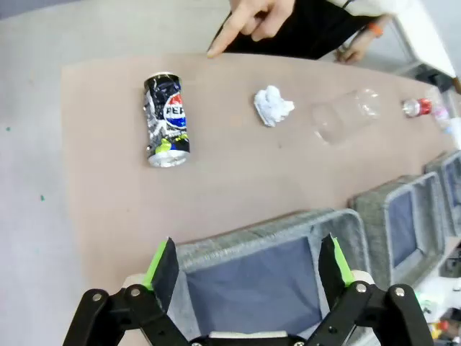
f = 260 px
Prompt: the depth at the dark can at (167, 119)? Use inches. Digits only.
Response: 12.1

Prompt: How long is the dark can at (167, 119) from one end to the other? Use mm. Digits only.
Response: 123

